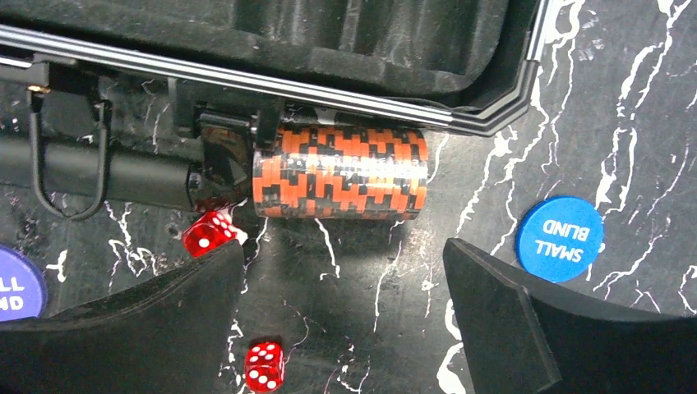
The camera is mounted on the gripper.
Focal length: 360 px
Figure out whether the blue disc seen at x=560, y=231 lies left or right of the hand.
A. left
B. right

B.

